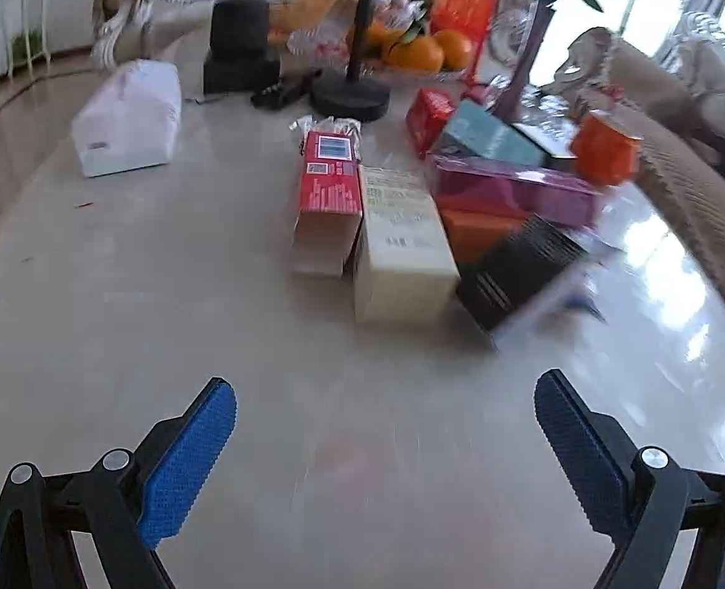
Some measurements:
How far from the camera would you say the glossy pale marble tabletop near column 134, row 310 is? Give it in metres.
0.196 meters

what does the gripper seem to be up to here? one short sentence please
it looks like it's moving in to pick up or sort small items on a table.

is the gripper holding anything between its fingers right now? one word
no

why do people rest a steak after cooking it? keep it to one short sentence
resting helps the meat hold on to its juices when it's cut.

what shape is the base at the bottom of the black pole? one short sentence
the base is round, like a thick disc.

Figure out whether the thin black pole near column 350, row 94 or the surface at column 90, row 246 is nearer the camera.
The surface at column 90, row 246

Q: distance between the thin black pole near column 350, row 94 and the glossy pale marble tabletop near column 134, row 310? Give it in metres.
0.346 meters

